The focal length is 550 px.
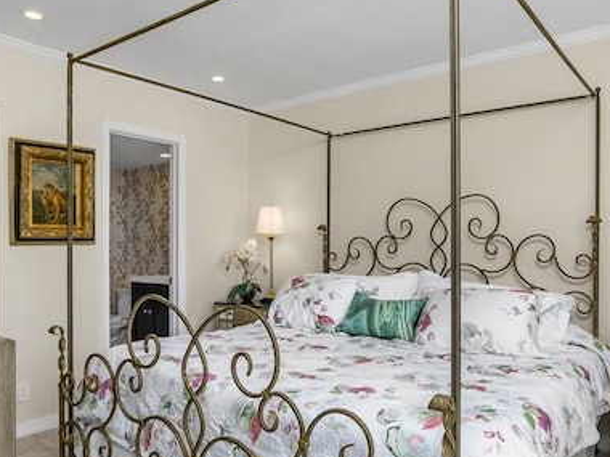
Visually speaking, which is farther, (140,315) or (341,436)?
(140,315)

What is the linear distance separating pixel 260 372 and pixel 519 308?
1.35 m

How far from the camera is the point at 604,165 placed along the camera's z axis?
3135 millimetres

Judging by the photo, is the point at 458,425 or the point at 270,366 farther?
the point at 270,366

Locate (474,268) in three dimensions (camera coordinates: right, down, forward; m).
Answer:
(1.12, 0.27, 3.59)

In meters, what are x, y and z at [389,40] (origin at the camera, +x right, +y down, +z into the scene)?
(0.52, -1.14, 3.36)

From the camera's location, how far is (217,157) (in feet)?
15.5

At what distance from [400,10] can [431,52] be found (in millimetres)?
678

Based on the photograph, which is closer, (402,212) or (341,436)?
(341,436)

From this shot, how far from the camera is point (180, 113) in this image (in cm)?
444

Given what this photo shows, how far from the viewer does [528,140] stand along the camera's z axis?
3.41 metres

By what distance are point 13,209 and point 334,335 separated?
214 cm

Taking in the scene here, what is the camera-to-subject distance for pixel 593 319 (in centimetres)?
310

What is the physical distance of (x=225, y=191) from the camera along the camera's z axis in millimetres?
4800

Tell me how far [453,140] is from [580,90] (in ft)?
7.44

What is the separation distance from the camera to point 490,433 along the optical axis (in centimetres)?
158

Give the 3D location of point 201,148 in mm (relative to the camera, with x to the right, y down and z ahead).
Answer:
(-862, -667, 4603)

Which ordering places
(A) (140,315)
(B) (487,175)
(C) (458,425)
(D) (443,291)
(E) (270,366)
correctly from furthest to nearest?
(A) (140,315) > (B) (487,175) > (D) (443,291) > (E) (270,366) > (C) (458,425)

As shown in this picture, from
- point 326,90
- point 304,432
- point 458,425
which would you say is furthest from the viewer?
point 326,90

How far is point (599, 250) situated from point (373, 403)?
2.07 meters

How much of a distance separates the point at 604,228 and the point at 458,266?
2146mm

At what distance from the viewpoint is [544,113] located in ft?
11.0

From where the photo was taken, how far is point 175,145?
4430 mm
